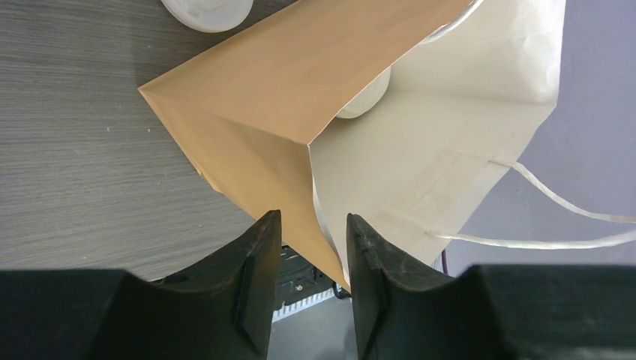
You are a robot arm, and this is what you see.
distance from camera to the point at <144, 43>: 29.8 centimeters.
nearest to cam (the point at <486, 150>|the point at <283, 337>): The point at <486, 150>.
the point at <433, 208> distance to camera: 21.9 centimeters.
